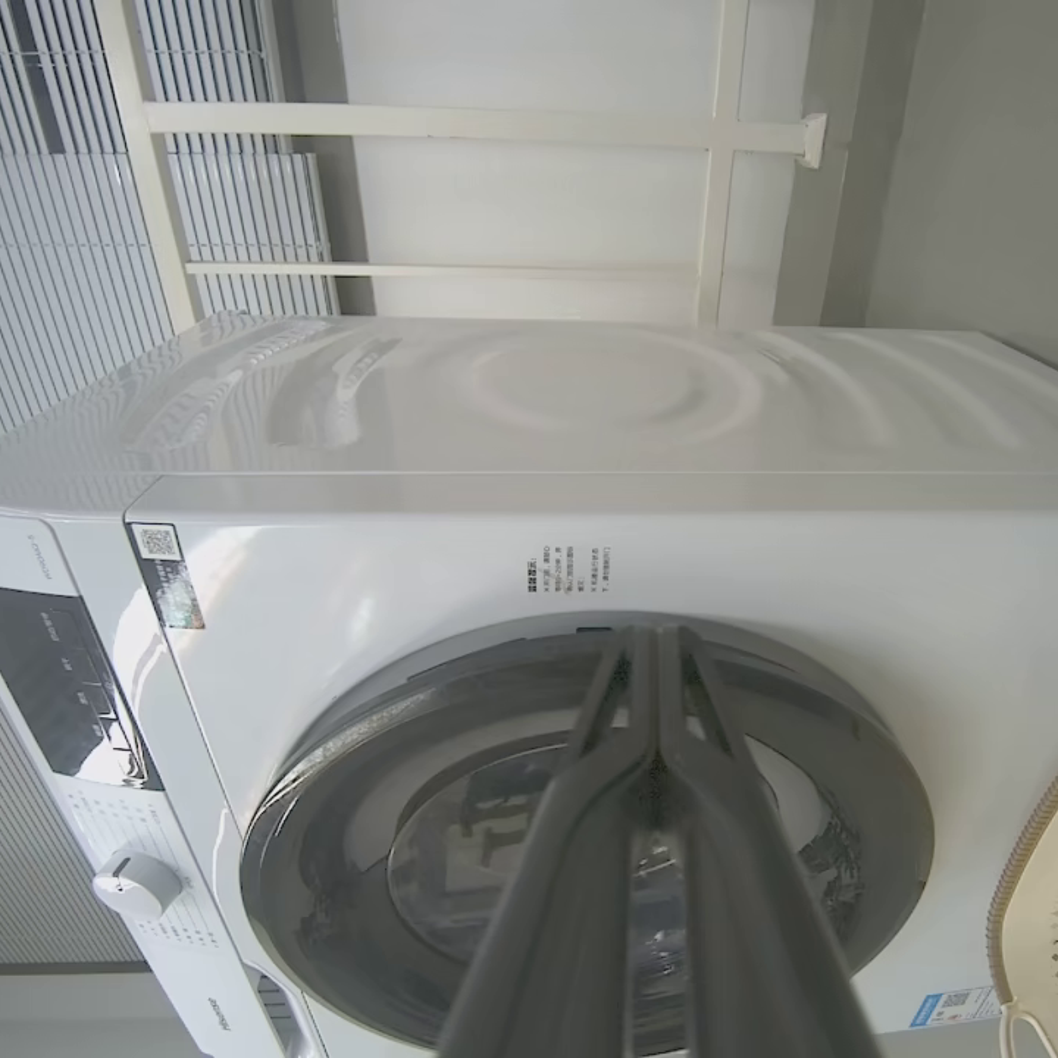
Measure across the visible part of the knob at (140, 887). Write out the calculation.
True size ~ 5.2 cm
Edge pixels: (102, 868), (171, 902)
Apparent size = sqrt((171 - 102)**2 + (902 - 868)**2) = 77 px
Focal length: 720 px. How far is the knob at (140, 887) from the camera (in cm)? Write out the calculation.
Distance = focal length * true size / apparent size = 720 * 5.2 / 77 = 48.6 cm
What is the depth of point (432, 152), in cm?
109.4
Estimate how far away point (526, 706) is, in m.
0.398
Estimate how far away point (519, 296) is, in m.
1.219
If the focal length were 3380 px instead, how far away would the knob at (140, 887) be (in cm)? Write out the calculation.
Distance = focal length * true size / apparent size = 3380 * 5.2 / 77 = 228.3 cm
